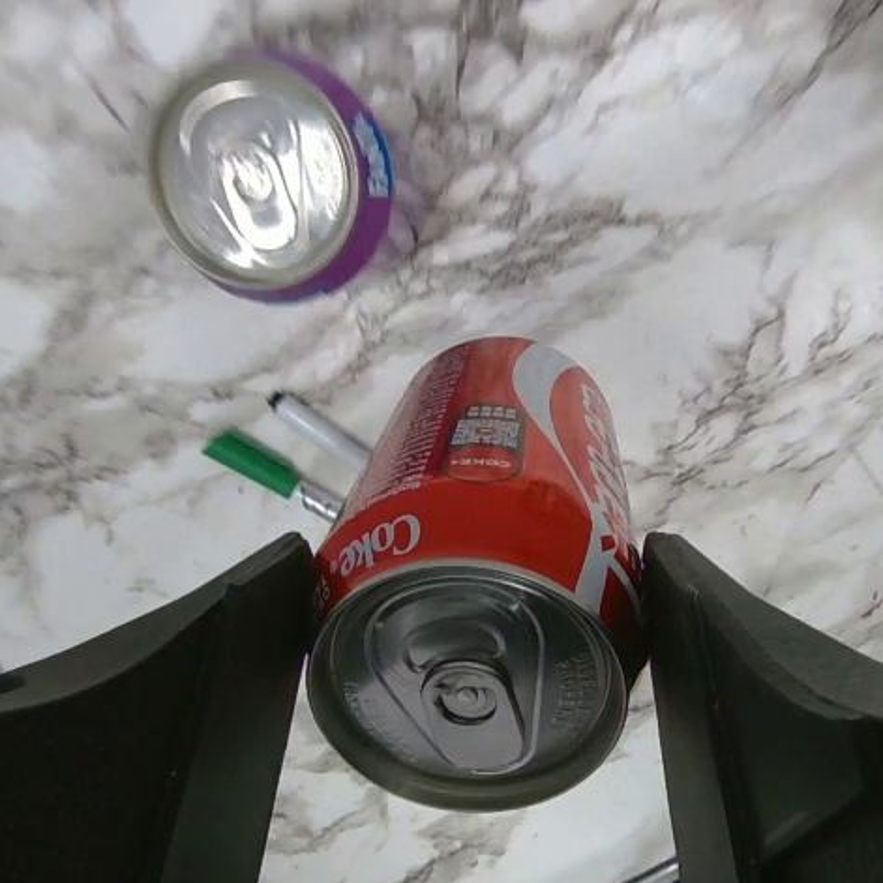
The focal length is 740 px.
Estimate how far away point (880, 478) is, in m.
0.326
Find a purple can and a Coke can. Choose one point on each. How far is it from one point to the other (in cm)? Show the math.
Purple can: at (276, 192), depth ≈ 18.3 cm
Coke can: at (477, 660), depth ≈ 11.8 cm
Difference in the image plane ≈ 11.3 cm
Depth difference = 18.3 − 11.8 = 6.5 cm
Distance = √(difference in the image plane² + depth difference²) = √(11.3² + 6.5²) = 13.0 cm
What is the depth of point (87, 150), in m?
0.287
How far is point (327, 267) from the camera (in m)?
0.192
